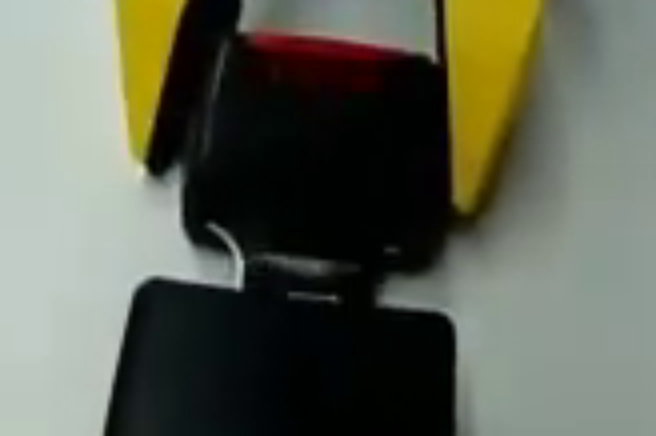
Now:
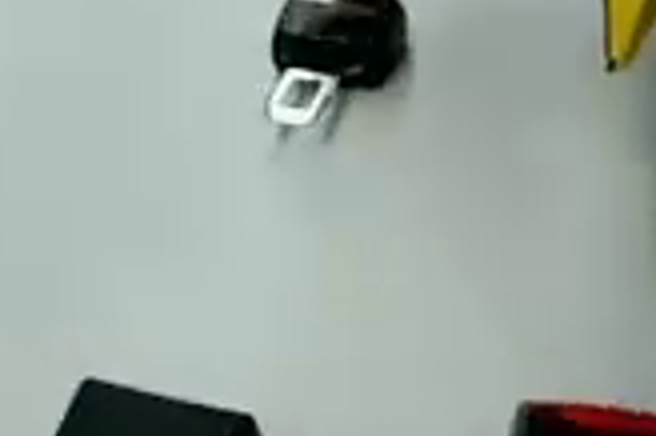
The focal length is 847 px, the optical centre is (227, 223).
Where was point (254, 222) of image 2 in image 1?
out of view
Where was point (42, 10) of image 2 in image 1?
out of view
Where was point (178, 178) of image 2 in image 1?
out of view
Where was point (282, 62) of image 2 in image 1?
out of view
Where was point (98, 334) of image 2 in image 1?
out of view
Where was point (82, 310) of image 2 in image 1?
out of view
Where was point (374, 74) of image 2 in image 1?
out of view
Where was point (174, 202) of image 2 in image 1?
out of view
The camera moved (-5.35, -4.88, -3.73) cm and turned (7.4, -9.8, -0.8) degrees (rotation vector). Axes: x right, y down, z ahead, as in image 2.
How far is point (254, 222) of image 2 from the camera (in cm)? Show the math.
In image 1: out of view, so can't triangulate
Depth ≈ 29.3 cm
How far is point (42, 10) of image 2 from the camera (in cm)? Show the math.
In image 1: out of view, so can't triangulate
Depth ≈ 42.5 cm
